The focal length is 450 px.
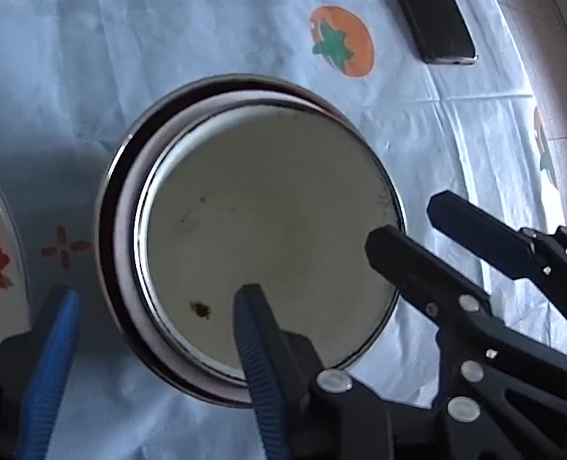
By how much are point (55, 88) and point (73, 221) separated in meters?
0.07

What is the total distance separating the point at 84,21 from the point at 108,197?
0.12 m

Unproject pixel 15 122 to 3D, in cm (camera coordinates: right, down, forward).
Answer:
(-12.4, -5.0, 17.7)

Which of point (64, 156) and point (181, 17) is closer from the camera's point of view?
point (64, 156)

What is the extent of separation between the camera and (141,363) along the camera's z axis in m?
0.20

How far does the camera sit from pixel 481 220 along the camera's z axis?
0.18 meters

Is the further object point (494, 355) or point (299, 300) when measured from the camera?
point (299, 300)

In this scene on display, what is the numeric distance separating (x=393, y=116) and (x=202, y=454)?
0.23 m

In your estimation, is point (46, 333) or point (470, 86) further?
point (470, 86)

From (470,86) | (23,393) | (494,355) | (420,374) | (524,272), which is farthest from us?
(470,86)

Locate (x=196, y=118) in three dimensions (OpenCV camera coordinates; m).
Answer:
(-0.030, -0.039, 0.151)

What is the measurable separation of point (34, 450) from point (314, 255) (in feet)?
0.46

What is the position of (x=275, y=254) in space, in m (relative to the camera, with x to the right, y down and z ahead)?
(-0.003, 0.010, 0.190)

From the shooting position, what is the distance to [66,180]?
0.19 meters

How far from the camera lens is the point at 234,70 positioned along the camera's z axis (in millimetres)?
236

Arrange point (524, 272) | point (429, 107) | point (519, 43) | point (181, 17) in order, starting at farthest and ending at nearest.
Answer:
point (519, 43), point (429, 107), point (181, 17), point (524, 272)

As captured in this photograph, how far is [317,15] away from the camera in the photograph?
10.67 inches

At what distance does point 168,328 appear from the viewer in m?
0.14

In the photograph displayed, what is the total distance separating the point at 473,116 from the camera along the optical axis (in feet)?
1.10

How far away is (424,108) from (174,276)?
225mm

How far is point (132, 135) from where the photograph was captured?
14.3 cm

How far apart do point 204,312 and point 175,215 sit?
40mm

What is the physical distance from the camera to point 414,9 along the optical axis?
312mm
